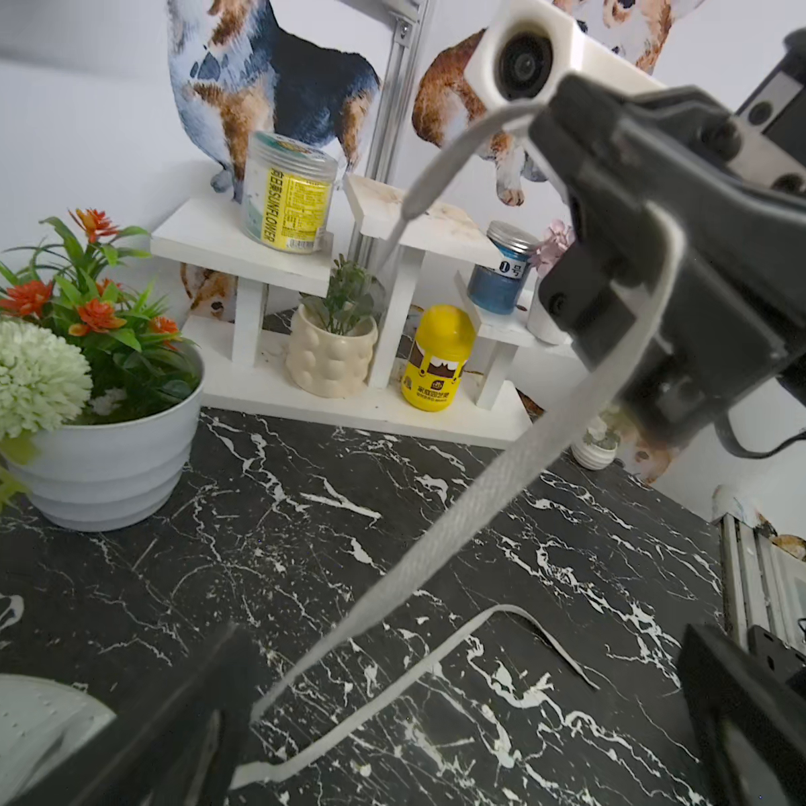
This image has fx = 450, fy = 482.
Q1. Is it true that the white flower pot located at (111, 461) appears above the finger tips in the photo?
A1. Yes.

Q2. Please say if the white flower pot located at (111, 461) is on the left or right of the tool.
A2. Left.

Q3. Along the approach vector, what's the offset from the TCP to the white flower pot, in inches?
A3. 7.2 inches.

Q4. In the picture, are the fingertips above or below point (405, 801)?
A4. Above.

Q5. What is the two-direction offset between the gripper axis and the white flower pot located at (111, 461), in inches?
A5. Left 9.3 inches; down 3.2 inches.

